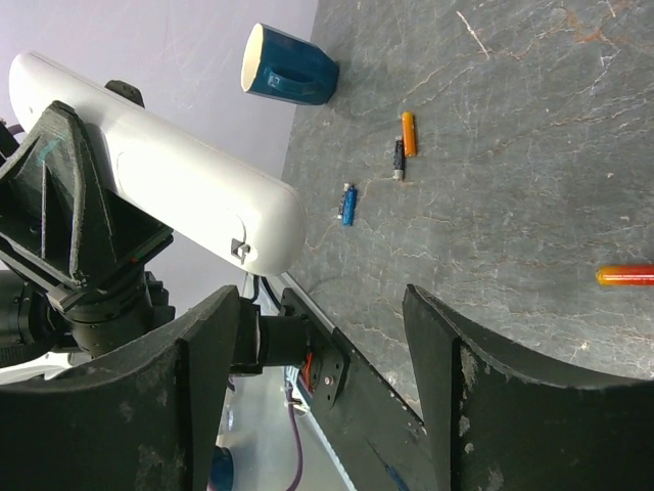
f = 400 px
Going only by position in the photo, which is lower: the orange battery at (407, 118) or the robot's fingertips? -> The robot's fingertips
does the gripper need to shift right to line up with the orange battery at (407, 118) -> Yes
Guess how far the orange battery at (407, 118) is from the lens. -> 376 mm
